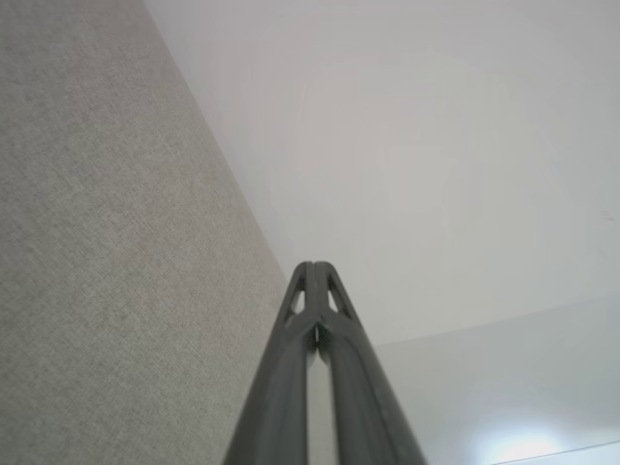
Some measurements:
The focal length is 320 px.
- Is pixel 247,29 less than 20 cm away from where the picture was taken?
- No.
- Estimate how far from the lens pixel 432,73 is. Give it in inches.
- 20.1 in.
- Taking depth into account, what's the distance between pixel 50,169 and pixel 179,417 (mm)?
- 169 mm.
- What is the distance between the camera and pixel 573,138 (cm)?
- 53.2 cm.
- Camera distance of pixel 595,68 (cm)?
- 47.7 cm.
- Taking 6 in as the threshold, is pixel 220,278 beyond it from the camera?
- Yes.
